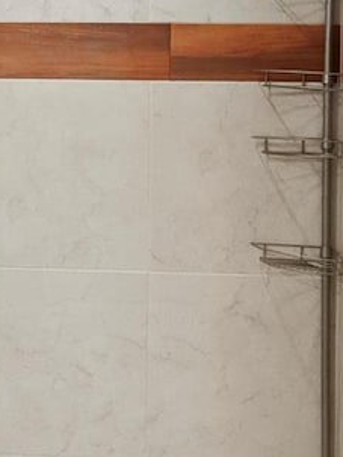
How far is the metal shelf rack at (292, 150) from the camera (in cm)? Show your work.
Endpoints: (257, 147), (339, 149)
Real span ~ 21.1 cm
Span in the image = sqrt((339 - 257)**2 + (149 - 147)**2) = 82 px
Focal length ~ 1420 px
Depth = focal length * real span / span in the image = 1420 * 21.1 / 82 = 365.4 cm
